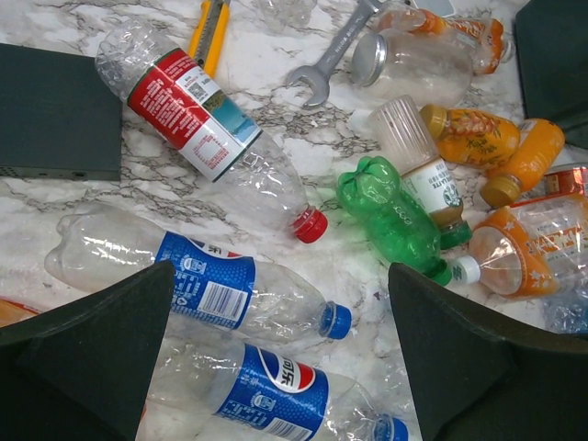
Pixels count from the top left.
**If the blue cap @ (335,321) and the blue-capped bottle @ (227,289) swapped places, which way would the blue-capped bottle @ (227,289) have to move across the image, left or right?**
Right.

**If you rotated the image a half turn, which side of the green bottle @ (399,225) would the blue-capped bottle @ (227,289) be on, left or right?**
Right.

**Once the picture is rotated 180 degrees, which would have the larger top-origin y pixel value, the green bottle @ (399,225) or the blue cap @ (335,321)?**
The green bottle.

